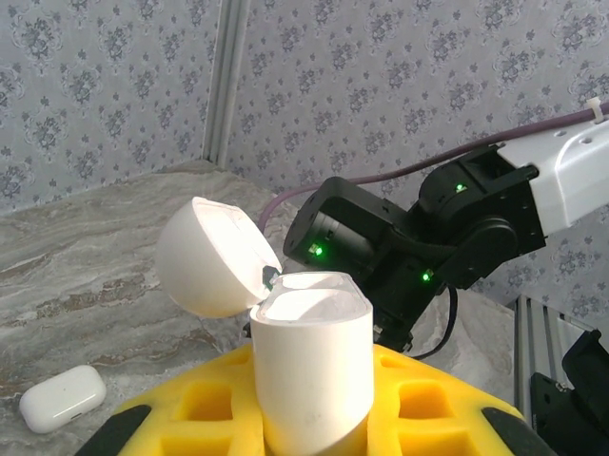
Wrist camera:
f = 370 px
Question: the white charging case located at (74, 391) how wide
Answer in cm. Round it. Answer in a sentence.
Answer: The span of the white charging case located at (74, 391) from edge to edge is 4 cm.

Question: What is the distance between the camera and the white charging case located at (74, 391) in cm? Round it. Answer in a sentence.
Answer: From the lens, the white charging case located at (74, 391) is about 32 cm away.

